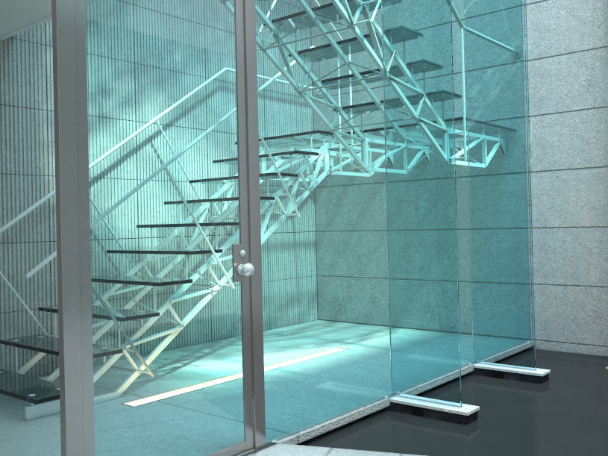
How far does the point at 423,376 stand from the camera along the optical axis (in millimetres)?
3241

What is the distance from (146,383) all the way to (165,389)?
0.27ft

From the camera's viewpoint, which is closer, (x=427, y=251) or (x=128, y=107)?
(x=128, y=107)

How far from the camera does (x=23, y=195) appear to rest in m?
3.92

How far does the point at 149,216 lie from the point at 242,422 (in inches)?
35.2

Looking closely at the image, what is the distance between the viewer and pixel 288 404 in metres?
2.75

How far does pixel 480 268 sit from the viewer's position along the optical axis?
404cm

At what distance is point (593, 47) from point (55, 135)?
383 cm

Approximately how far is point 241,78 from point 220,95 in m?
0.14

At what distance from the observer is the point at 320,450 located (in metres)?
2.57

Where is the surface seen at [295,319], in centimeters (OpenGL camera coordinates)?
(-4, -38, -279)

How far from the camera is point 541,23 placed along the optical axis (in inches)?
186

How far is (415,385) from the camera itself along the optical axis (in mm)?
3270

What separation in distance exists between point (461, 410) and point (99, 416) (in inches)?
67.3

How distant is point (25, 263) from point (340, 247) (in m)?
2.04

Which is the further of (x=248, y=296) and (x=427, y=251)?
(x=427, y=251)

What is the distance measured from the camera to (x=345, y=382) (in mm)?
3059

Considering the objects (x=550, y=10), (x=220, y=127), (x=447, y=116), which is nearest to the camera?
(x=220, y=127)

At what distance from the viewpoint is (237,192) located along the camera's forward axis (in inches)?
100

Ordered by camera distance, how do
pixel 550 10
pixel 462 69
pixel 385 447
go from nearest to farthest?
pixel 385 447
pixel 462 69
pixel 550 10

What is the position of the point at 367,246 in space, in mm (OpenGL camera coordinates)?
(307, -90, -3213)

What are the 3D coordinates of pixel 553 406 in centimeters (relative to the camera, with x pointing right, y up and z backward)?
(124, -89, -332)

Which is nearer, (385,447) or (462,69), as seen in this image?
(385,447)
